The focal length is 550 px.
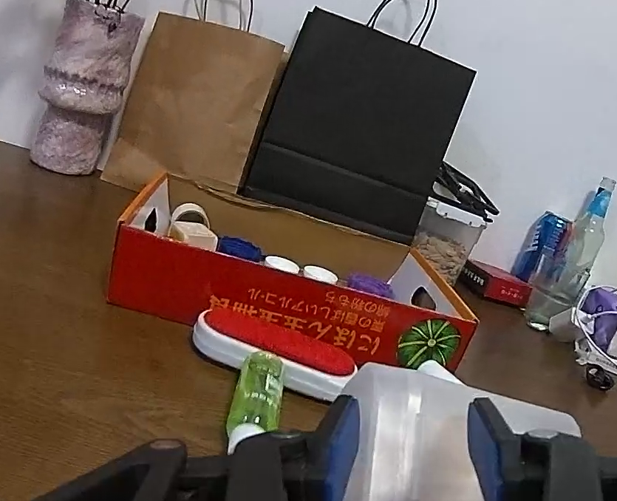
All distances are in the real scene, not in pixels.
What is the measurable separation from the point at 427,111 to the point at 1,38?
2.348 ft

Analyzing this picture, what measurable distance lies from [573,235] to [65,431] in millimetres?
883

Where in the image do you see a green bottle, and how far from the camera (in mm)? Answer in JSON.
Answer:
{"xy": [256, 386], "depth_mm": 355}

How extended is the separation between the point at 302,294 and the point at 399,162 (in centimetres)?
37.7

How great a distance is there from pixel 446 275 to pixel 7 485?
2.367 ft

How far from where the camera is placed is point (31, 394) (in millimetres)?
308

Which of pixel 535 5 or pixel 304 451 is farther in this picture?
pixel 535 5

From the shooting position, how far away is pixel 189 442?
0.322 m

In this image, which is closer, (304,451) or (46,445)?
(304,451)

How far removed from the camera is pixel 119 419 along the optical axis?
32.0 cm

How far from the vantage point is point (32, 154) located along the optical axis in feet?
2.452

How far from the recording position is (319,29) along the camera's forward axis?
722 mm

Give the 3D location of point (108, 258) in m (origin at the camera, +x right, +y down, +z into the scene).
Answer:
(-0.203, 0.007, 0.534)

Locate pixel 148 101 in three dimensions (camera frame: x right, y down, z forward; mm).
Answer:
(-245, -220, 782)

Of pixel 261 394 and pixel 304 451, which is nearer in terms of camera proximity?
pixel 304 451

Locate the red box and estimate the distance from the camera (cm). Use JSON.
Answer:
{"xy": [287, 290], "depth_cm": 45.8}

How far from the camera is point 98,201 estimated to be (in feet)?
2.253

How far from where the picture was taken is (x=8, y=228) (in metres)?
0.514

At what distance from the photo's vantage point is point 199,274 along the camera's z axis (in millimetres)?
446

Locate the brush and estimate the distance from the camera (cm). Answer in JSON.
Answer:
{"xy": [271, 346], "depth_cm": 41.2}

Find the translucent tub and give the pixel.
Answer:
(411, 468)
